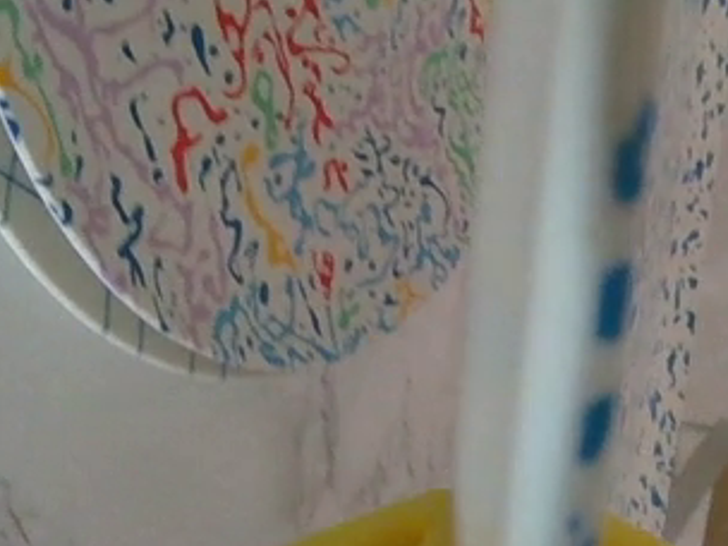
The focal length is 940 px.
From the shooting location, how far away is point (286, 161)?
0.253 meters

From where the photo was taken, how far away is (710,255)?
47.5 centimetres

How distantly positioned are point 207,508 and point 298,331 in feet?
0.193

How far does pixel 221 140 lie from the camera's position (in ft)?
0.756

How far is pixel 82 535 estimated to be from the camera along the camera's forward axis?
0.787 feet

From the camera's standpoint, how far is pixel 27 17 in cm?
17.7

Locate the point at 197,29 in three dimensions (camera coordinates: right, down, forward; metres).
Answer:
(-0.037, -0.055, 0.216)

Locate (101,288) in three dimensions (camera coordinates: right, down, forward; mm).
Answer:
(-56, 3, 210)

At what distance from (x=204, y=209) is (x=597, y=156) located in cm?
18.5

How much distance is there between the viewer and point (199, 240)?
0.754 ft

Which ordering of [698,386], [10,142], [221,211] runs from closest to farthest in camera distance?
1. [10,142]
2. [221,211]
3. [698,386]

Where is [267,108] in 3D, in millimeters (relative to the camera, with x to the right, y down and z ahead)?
(-24, -42, 242)

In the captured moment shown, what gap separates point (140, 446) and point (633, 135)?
0.217 meters

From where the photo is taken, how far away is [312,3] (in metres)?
0.247

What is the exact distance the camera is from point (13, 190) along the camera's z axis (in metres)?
0.187

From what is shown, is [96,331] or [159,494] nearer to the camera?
[96,331]

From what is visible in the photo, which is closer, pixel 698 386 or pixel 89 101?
pixel 89 101

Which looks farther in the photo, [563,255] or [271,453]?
[271,453]

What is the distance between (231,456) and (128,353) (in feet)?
0.188

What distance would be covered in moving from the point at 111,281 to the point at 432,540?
0.460 ft

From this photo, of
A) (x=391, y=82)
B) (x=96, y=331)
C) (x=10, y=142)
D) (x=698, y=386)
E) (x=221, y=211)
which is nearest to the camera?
(x=10, y=142)

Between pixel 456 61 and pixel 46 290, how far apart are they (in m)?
0.160

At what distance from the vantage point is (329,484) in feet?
1.088
